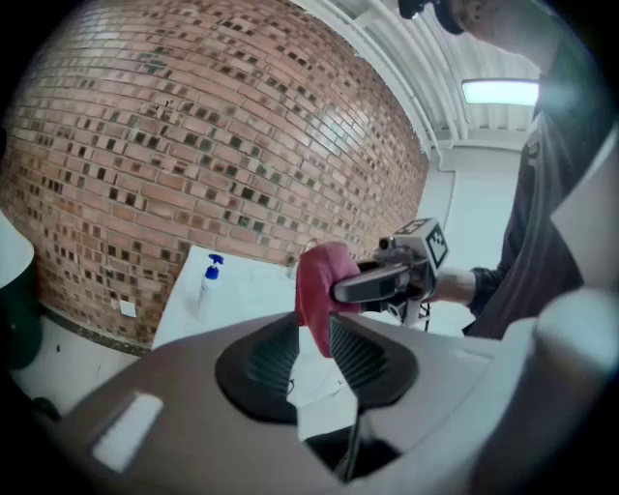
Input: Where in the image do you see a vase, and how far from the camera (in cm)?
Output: Vase not visible
Input: distance from the dispenser at [208, 280] to pixel [293, 158]?
Output: Approximately 64.0 cm
Input: Given 300 cm, is pixel [434, 169] nearer the camera than that? Yes or no?
Output: Yes
